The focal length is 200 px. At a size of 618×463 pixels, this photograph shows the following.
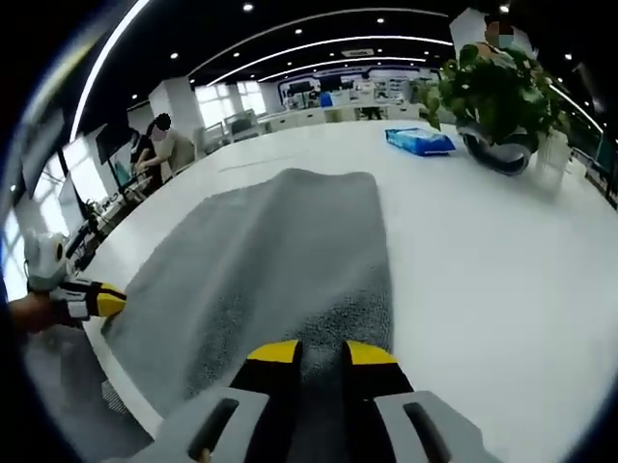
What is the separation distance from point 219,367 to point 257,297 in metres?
0.057

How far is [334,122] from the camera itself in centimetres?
256.1

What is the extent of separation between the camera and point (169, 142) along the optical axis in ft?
4.665

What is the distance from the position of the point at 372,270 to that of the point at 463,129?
423 millimetres

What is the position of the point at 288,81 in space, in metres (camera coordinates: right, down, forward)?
(-0.960, -5.326, 4.919)

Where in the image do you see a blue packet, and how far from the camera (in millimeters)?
[420, 142], 356 millimeters

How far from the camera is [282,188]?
0.876 feet

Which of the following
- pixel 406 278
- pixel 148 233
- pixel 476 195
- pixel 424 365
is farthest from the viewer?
pixel 148 233

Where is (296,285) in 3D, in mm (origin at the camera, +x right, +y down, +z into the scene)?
(-15, 28, 145)

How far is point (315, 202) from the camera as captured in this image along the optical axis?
0.758 feet

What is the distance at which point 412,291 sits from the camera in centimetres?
14.1

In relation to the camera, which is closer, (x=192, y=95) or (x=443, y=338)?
(x=443, y=338)

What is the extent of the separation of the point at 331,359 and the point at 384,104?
289.4 cm

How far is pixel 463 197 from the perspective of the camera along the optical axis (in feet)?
0.745

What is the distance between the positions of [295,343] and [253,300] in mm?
54

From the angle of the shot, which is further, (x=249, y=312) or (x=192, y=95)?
(x=192, y=95)

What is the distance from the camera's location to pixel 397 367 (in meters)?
0.074

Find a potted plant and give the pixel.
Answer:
(498, 92)

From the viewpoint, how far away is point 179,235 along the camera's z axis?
260 millimetres
